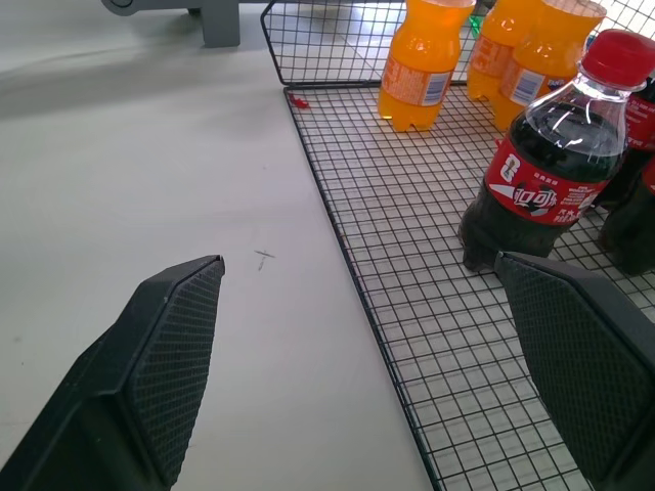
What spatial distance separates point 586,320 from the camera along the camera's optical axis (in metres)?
0.068

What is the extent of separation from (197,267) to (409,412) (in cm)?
17.4

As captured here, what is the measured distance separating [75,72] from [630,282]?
533 mm

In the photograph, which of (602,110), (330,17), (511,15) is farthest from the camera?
(330,17)

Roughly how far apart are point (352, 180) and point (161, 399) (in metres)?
0.297

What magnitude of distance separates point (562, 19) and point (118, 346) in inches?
16.79

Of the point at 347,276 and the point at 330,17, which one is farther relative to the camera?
the point at 330,17

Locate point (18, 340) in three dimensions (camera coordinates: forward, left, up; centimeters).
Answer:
(21.9, 16.8, -5.2)

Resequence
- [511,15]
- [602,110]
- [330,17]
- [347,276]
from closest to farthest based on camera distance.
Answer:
[602,110], [347,276], [511,15], [330,17]

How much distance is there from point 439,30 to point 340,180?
0.490 ft

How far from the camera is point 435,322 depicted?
261 mm

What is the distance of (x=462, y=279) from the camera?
0.287 m

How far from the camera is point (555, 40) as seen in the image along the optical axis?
1.173ft

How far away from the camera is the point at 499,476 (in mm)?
201

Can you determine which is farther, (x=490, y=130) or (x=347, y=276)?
(x=490, y=130)

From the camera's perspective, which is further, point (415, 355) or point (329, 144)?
point (329, 144)

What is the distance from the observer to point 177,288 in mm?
75

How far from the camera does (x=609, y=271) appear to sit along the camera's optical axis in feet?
1.012

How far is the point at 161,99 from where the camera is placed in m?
0.387

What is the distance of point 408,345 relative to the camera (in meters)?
0.248

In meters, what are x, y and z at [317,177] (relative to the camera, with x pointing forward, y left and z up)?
(0.341, 0.005, 0.058)

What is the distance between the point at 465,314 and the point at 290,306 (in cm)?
11.6

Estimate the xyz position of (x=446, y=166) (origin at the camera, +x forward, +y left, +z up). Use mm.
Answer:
(376, -115, 75)
